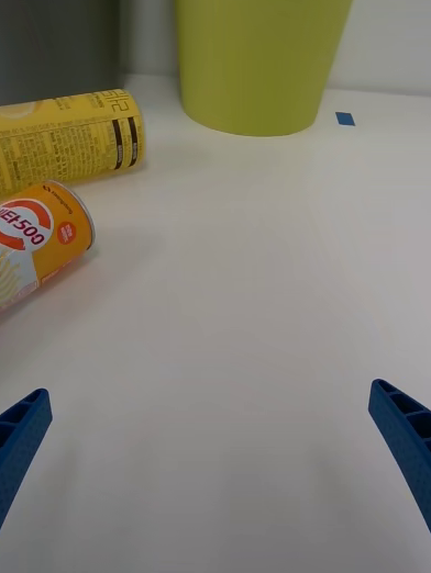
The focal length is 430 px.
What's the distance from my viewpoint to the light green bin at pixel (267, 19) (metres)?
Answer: About 0.361 metres
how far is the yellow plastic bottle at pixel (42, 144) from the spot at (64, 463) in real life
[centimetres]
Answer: About 22.7 centimetres
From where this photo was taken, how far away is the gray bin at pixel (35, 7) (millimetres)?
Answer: About 370 millimetres
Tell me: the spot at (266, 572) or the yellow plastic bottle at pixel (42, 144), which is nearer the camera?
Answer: The spot at (266, 572)
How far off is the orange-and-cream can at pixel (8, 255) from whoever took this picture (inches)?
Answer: About 8.8 inches
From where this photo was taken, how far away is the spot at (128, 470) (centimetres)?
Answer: About 19.1 centimetres
